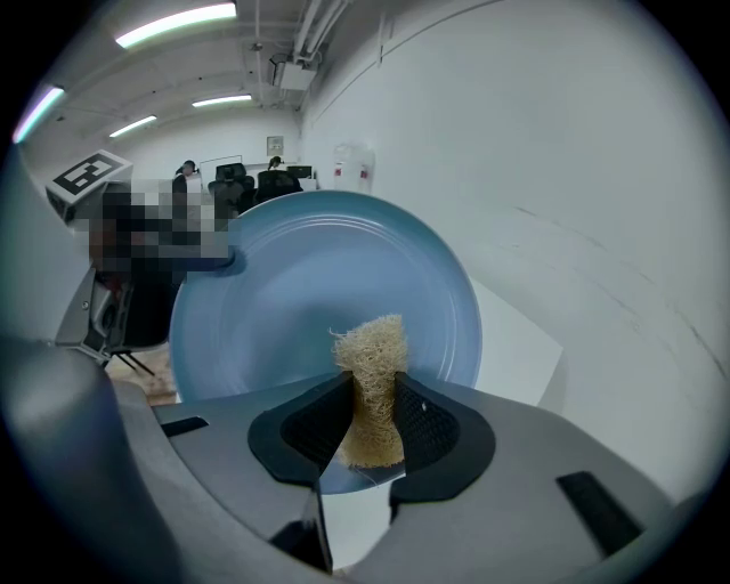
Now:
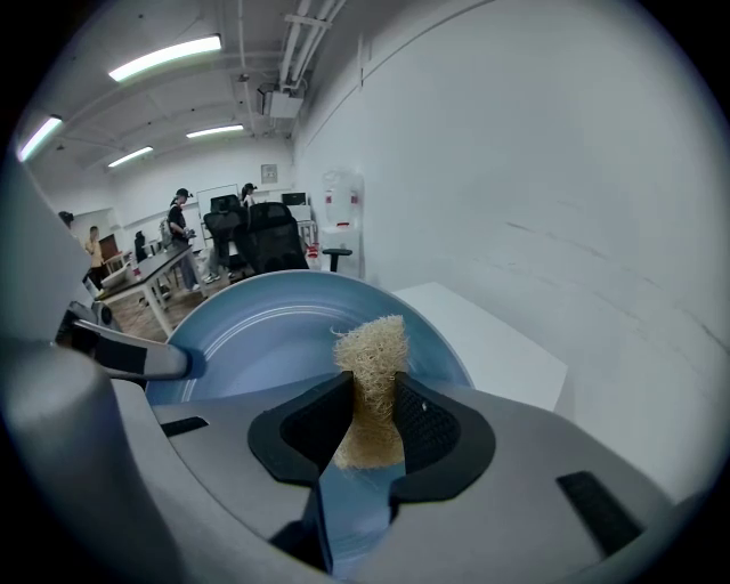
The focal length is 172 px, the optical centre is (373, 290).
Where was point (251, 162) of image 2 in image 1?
[257, 133]
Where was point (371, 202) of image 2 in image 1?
[380, 178]
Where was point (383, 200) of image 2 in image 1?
[394, 176]
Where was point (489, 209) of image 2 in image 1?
[500, 191]
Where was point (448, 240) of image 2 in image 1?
[457, 218]
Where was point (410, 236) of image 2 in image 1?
[418, 213]
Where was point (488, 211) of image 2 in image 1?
[498, 194]
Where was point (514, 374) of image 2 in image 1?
[513, 345]
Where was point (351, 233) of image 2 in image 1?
hidden
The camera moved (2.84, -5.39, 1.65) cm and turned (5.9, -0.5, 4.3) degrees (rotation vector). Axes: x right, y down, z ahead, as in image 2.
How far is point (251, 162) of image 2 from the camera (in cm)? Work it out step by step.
Match in image 1: (257, 133)
Lens distortion: too large to triangulate
Estimated depth ≈ 330.3 cm
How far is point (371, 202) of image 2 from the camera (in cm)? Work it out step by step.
Match in image 1: (380, 178)
Lens distortion: too large to triangulate
Estimated depth ≈ 118.2 cm
